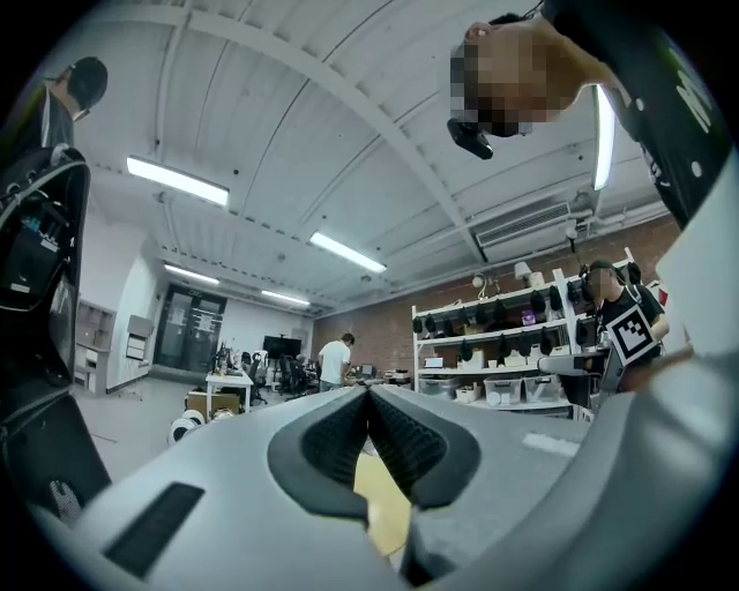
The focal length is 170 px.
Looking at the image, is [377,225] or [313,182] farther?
[377,225]

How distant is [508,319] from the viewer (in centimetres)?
214.5

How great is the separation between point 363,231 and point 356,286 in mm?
2079

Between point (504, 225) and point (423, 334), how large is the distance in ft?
6.87

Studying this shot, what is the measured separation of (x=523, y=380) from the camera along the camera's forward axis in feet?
4.82

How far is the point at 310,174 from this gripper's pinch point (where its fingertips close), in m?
2.10

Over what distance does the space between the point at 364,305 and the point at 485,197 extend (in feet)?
11.77

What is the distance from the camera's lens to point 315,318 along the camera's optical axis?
615.6 cm

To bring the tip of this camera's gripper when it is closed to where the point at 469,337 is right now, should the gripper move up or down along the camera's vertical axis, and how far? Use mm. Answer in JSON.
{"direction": "down", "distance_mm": 458}

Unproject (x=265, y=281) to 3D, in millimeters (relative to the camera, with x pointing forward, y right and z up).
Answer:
(4079, -2655, 426)

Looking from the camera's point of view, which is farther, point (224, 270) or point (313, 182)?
point (224, 270)

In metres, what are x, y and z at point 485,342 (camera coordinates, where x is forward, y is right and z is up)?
(2.323, 1.767, -0.677)

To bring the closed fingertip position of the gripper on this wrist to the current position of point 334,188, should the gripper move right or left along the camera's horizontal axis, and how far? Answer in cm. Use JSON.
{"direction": "left", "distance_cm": 39.9}

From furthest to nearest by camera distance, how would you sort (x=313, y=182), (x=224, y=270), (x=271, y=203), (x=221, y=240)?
1. (x=224, y=270)
2. (x=221, y=240)
3. (x=271, y=203)
4. (x=313, y=182)

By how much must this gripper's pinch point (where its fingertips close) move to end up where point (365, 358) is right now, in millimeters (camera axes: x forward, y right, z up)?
(4076, -93, -1453)

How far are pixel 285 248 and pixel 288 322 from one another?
354.7cm

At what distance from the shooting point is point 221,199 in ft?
4.12

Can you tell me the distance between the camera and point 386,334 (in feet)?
12.89

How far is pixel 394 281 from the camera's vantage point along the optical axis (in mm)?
4039

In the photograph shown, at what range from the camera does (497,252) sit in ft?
7.23

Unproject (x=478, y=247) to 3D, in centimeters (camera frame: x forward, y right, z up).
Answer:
(247.2, 175.2, 80.3)

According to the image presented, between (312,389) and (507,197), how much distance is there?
5252mm

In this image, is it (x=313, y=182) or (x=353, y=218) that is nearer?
(x=313, y=182)

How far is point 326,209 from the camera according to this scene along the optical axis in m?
2.06

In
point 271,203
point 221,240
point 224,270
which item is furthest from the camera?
point 224,270

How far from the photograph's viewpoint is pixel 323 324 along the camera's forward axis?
19.466ft

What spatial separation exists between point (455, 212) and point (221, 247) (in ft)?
13.09
